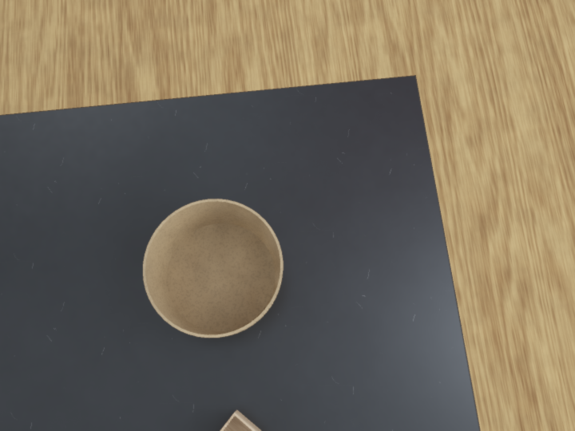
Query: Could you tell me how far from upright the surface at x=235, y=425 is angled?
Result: 90°.
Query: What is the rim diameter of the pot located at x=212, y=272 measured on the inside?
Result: 0.138 m.
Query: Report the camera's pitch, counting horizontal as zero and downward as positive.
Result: 75°.
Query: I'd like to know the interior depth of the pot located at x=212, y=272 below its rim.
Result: 0.069 m.
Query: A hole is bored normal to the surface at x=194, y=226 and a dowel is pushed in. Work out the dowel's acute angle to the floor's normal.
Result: 80°.
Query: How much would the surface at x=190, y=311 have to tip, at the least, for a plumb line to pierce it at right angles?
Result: 0°.
